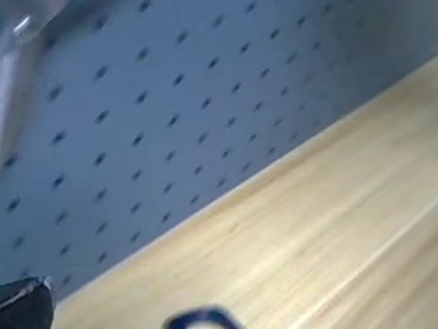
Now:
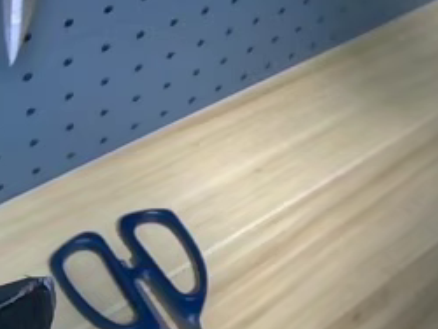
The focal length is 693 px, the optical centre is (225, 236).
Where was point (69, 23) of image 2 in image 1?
[102, 117]
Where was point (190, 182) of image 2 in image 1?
[232, 273]
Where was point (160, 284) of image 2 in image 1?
out of view
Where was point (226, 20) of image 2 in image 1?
[256, 94]
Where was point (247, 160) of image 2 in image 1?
[290, 240]
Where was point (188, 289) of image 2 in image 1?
out of view
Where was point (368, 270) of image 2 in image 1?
out of view
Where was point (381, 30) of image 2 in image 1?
[399, 86]
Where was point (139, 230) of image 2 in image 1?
out of view
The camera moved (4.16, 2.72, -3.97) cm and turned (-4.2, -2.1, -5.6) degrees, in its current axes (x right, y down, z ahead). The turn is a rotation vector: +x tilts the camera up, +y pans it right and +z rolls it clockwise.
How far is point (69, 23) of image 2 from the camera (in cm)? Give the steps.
Same point in image 1: (102, 117)
Lens distortion: small
Without the rotation = (102, 117) rotated by (4.2, 2.1, 5.6) degrees = (141, 54)
Shift in x = 141 - 69 = 72 px
Pixels from centre = 141 - 225 = -84 px
Depth = (focal length × move right - pixels from centre × move ahead) / shift = (693 × 4.16 - (-84) × (-3.97)) / 72 = (2882.88 - 333.48) / 72 = 2549.4 / 72 = 35.4 cm
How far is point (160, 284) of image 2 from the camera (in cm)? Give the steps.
Same point in image 1: out of view, so can't triangulate
Estimated depth ≈ 39.0 cm
